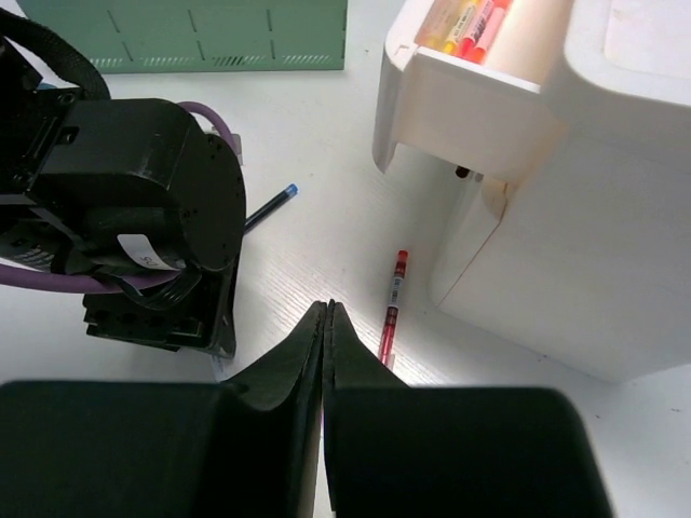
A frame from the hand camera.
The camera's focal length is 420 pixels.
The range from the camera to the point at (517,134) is 21 centimeters.
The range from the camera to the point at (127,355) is 35 centimeters.
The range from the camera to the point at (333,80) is 50 centimeters.
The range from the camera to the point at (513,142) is 22 centimeters.
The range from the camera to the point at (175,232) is 16 centimeters.
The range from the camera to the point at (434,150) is 25 centimeters.
